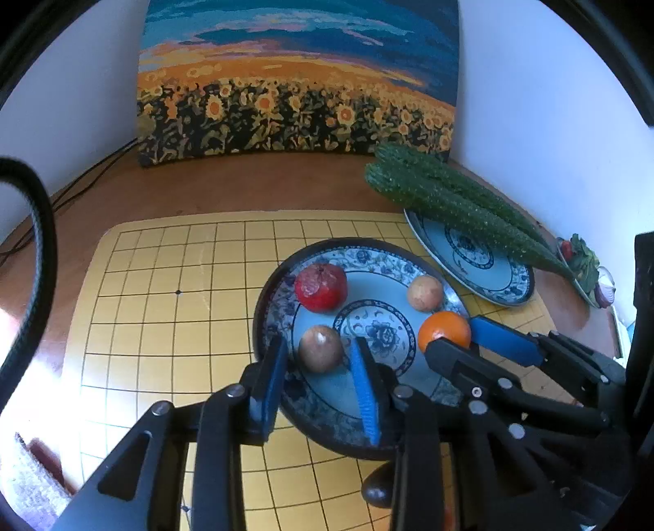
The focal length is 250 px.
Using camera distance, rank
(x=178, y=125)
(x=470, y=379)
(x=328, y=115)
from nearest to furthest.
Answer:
(x=470, y=379) → (x=178, y=125) → (x=328, y=115)

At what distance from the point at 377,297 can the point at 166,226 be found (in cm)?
18.0

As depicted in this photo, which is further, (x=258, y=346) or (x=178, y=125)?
(x=178, y=125)

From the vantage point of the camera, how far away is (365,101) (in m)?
0.281

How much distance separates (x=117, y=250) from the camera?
0.158m

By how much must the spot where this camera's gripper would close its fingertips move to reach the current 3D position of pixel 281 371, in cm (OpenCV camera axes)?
(-1.4, 0.3, -3.4)

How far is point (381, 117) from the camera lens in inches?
11.85

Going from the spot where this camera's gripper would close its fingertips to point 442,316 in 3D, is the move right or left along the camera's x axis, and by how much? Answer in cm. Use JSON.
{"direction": "right", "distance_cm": 7.5}

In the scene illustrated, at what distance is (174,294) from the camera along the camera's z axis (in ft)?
0.485

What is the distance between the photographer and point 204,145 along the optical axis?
0.254m

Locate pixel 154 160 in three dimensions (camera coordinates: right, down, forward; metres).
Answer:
(-0.201, -0.147, 0.239)

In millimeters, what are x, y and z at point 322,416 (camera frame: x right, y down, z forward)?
(3, 70, 113)

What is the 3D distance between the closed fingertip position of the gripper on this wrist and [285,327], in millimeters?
22

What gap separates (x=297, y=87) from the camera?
0.247m

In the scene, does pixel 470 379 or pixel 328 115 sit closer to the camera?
pixel 470 379

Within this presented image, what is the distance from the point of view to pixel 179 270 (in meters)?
0.159

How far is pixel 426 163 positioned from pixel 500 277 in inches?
5.52

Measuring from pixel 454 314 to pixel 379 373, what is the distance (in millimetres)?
76

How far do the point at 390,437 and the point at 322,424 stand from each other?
2.18 inches

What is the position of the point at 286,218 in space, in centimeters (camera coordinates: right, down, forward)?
(-2.5, -5.1, 20.9)

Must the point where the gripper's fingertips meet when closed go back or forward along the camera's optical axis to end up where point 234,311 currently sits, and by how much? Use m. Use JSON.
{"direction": "forward", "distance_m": 0.019}

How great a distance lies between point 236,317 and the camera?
5.78 inches

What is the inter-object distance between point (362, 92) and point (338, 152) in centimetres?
9.9

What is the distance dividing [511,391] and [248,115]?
1.128 feet

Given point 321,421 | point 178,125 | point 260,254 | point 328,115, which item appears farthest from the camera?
point 328,115

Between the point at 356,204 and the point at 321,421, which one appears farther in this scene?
the point at 356,204

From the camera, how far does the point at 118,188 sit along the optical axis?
21.2 centimetres
